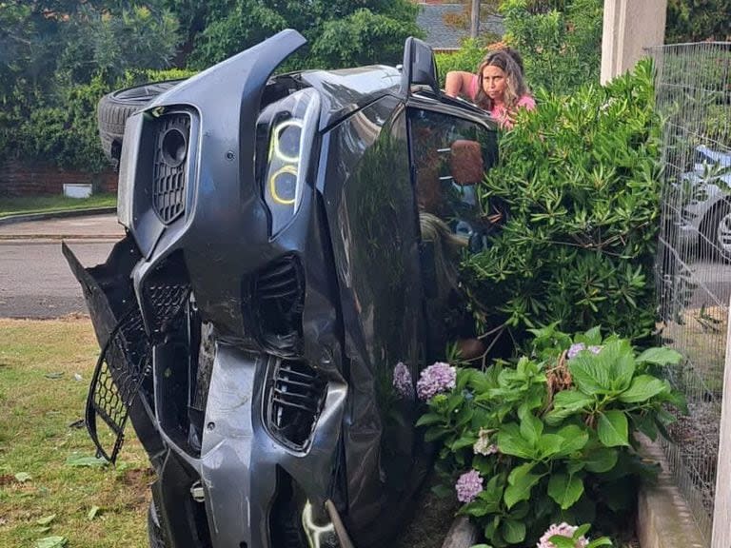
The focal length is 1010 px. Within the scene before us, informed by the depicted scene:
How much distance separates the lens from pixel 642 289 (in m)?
4.04

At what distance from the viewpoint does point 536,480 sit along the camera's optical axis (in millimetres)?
3086

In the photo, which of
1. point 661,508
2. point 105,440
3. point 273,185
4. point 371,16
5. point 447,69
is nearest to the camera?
point 273,185

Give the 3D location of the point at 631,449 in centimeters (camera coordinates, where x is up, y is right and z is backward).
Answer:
(-61, 92, -352)

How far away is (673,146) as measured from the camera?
3.78 meters

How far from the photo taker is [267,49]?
9.20 feet

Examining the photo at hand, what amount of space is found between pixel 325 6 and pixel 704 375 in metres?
27.1

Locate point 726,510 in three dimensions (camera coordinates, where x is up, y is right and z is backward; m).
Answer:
(-0.52, 0.79, -2.23)

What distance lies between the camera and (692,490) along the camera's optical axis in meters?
3.17

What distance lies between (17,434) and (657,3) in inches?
208

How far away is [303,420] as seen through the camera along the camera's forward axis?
2773 millimetres

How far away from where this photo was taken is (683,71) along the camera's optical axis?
3.69m

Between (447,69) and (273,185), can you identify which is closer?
(273,185)

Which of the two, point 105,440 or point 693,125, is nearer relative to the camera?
point 693,125

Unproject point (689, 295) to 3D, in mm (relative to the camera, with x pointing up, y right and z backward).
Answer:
(-72, 1093, -3422)

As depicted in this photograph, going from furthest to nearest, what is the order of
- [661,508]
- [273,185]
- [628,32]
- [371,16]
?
[371,16]
[628,32]
[661,508]
[273,185]

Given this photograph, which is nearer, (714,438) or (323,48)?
(714,438)

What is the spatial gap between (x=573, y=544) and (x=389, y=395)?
0.74 m

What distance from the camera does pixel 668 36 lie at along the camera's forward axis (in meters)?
15.4

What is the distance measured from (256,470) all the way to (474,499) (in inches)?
36.8

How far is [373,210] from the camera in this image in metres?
3.07

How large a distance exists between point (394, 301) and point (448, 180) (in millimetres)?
985

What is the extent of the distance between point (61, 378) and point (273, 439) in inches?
172
